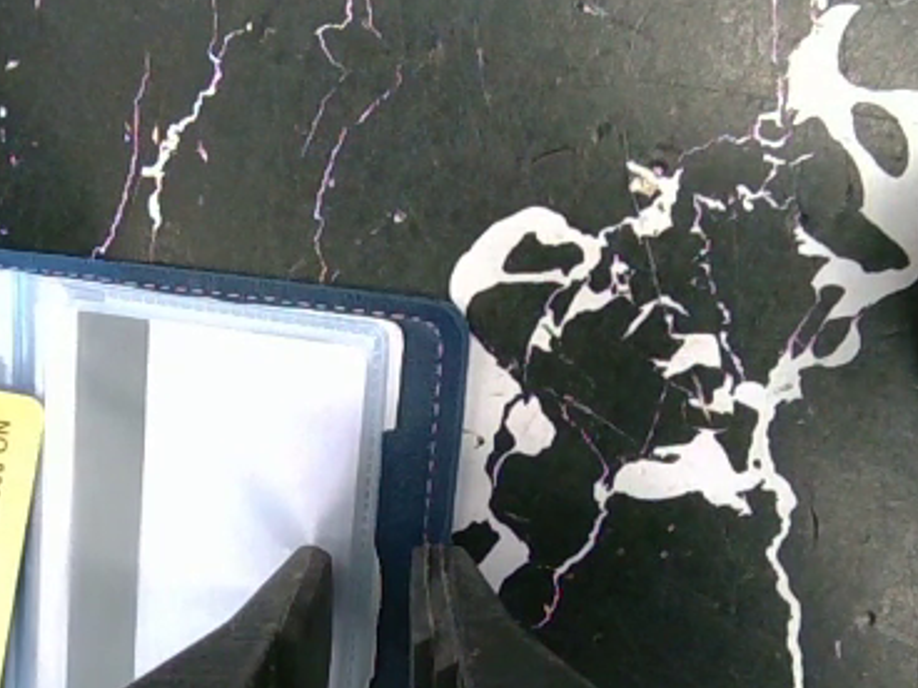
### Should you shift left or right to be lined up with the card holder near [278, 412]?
With the gripper as reference, the card holder near [278, 412] sits to the left.

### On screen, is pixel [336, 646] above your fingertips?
No.

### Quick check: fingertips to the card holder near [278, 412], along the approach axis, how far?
Looking down the gripper's axis, the fingertips are behind the card holder near [278, 412] by 2.0 cm.

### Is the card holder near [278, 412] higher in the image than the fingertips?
Yes.

